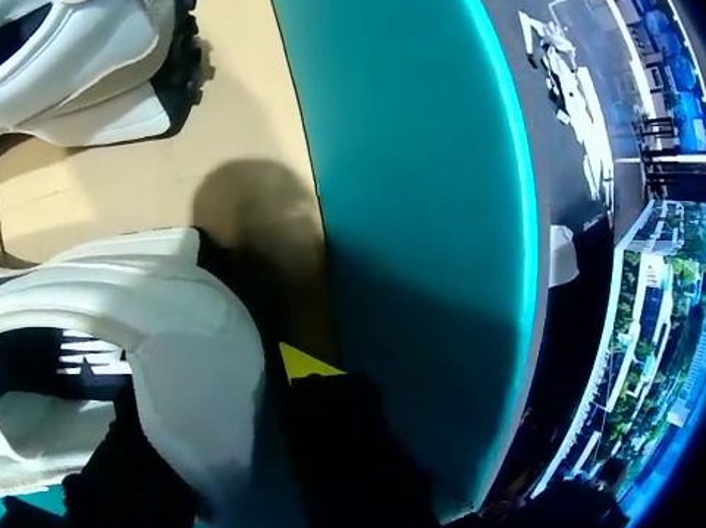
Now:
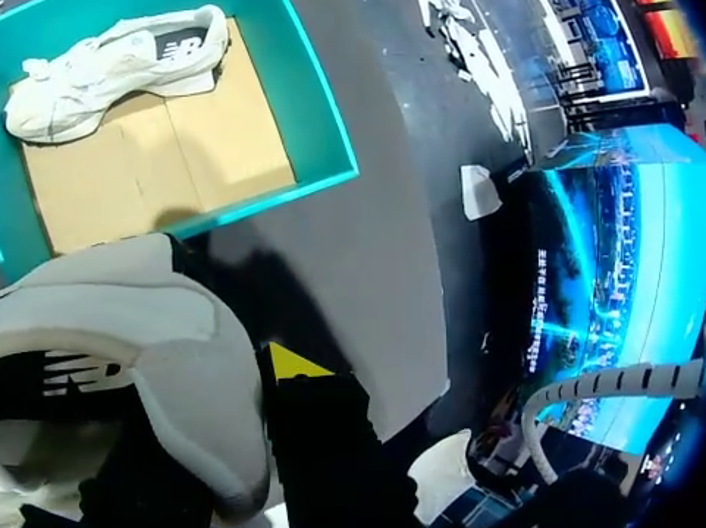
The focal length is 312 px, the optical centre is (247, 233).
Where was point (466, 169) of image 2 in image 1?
[553, 230]
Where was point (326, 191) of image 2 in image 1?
hidden
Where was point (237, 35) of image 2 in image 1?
[261, 1]
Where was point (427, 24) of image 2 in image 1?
[530, 51]
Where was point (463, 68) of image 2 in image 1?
[562, 108]
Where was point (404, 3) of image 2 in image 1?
[508, 24]
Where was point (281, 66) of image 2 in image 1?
[353, 84]
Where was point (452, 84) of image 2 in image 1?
[550, 126]
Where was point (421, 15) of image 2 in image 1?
[524, 40]
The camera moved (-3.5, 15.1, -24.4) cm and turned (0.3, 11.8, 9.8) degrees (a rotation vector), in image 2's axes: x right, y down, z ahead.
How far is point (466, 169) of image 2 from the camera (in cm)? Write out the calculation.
Same point in image 1: (553, 230)
Lens distortion: too large to triangulate
Depth ≈ 170.6 cm
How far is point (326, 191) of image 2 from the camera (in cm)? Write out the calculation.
Same point in image 1: hidden, so can't triangulate
Depth ≈ 46.7 cm
